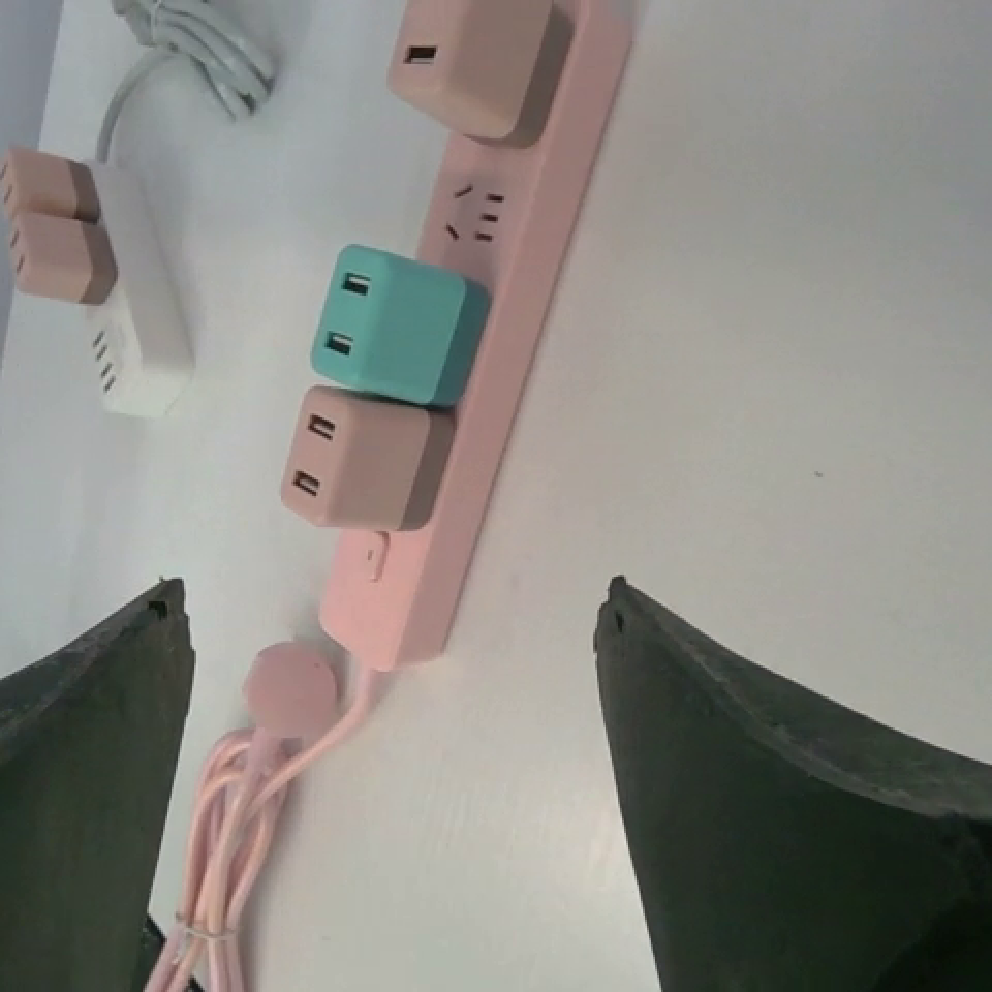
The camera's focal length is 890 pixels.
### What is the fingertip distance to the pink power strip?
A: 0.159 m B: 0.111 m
A

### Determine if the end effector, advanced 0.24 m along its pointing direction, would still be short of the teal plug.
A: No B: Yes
A

